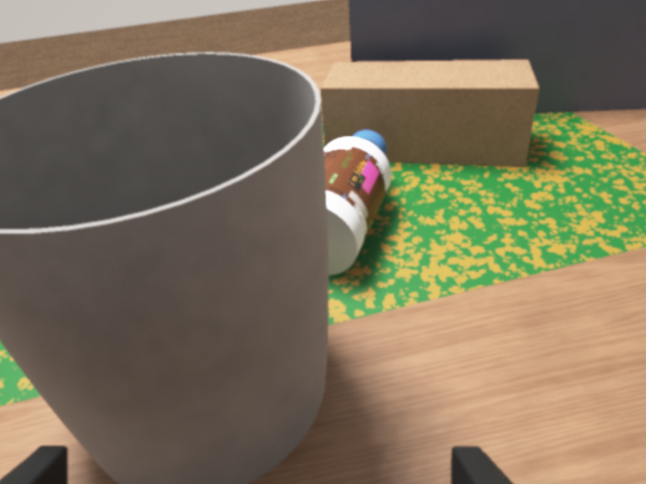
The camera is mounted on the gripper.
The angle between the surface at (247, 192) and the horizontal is 90 deg.
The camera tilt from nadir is 52 deg.
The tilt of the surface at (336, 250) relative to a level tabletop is 90 deg.
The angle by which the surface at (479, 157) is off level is 90 deg.
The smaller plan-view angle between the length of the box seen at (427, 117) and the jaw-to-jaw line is 13 deg.
